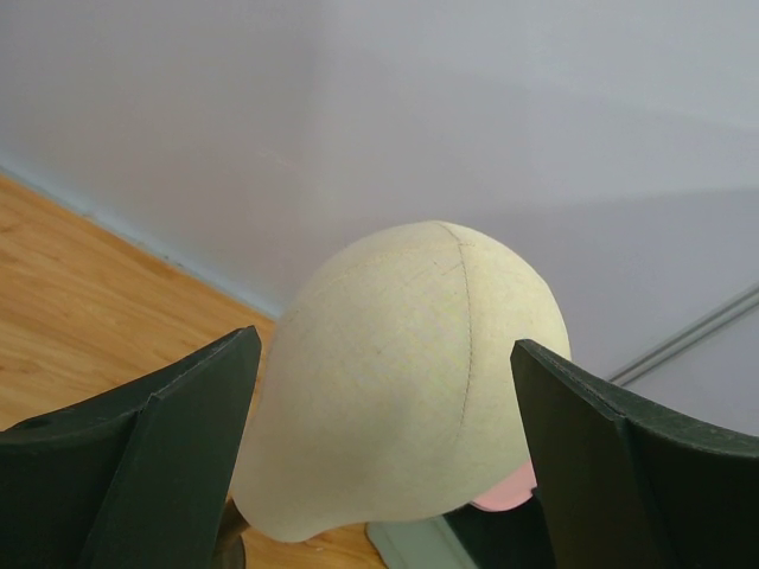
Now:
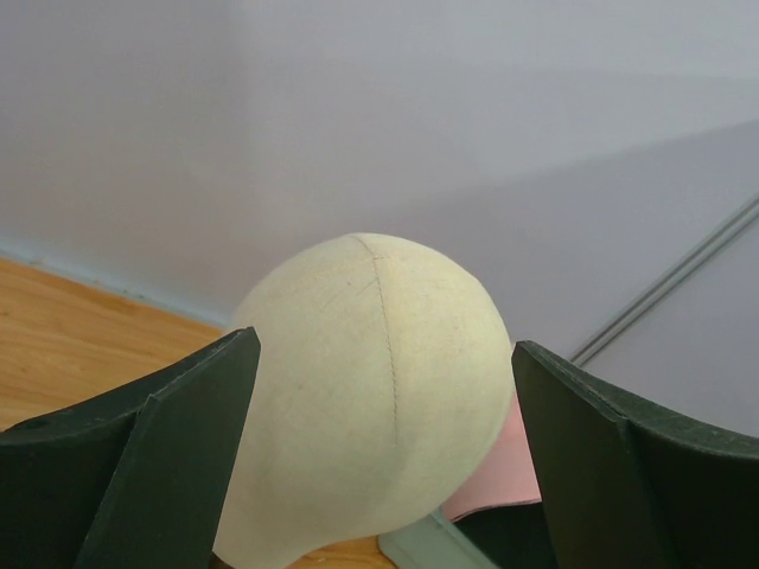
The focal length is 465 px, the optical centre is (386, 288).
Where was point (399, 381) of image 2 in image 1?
[475, 360]
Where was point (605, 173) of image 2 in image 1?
[650, 214]
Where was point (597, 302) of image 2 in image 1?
[619, 342]
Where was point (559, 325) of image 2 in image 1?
[578, 358]
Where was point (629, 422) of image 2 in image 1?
on the gripper
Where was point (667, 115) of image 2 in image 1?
[720, 166]
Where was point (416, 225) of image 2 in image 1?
hidden
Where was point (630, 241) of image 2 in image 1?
[663, 285]
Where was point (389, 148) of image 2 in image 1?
[444, 157]
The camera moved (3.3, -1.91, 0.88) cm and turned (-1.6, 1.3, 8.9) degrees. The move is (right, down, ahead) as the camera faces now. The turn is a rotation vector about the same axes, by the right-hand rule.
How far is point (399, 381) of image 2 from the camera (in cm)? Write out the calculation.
In image 1: (475, 360)
Lens distortion: small
Without the rotation = (475, 360) rotated by (1.6, -1.3, -8.9) degrees = (473, 333)
Parallax in x = 473 − 399 = 74 px
Pixels from centre = 473 − 386 = 87 px
Depth = (focal length × move right − pixels from centre × move ahead) ÷ parallax = (465 × 3.3 − 87 × 0.88) ÷ 74 = (1534.5 − 76.56) ÷ 74 = 1457.94 ÷ 74 = 19.7 cm
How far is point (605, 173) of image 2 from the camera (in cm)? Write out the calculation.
In image 1: (650, 214)
Lens distortion: small
Without the rotation = (650, 214) rotated by (1.6, -1.3, -8.9) degrees = (622, 163)
Parallax in x = 622 − 605 = 17 px
Pixels from centre = 622 − 386 = 236 px
Depth = (focal length × move right − pixels from centre × move ahead) ÷ parallax = (465 × 3.3 − 236 × 0.88) ÷ 17 = (1534.5 − 207.68) ÷ 17 = 1326.82 ÷ 17 = 78.0 cm
